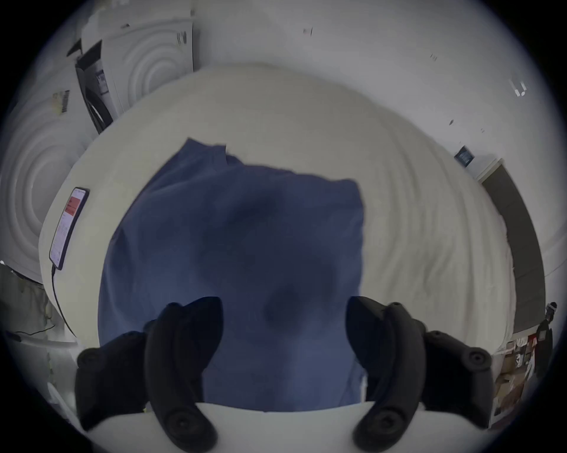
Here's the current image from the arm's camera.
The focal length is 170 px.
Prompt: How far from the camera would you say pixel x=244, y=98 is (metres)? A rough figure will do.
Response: It's roughly 0.30 m from the lens.

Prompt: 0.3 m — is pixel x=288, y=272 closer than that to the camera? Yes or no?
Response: Yes.

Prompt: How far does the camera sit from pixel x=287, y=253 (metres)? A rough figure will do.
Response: Pixel x=287, y=253 sits about 0.17 m away.

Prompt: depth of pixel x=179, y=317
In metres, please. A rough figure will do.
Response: It's about 0.06 m away.

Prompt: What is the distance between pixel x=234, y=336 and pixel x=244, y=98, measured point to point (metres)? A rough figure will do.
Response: Estimated: 0.43 m.

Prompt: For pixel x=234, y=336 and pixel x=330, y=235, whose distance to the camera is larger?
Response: Pixel x=330, y=235 is the farther one.

